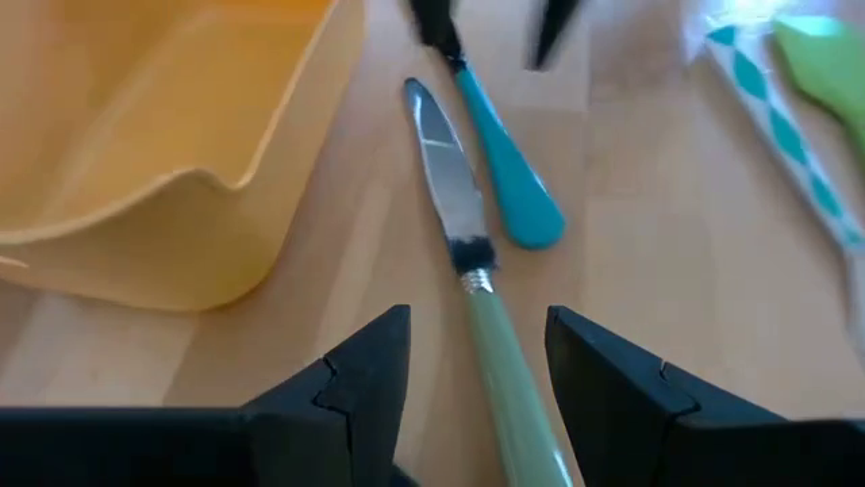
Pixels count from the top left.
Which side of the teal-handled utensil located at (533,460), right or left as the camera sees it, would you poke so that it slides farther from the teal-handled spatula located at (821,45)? right
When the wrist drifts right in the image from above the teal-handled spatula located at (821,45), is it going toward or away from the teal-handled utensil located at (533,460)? away from
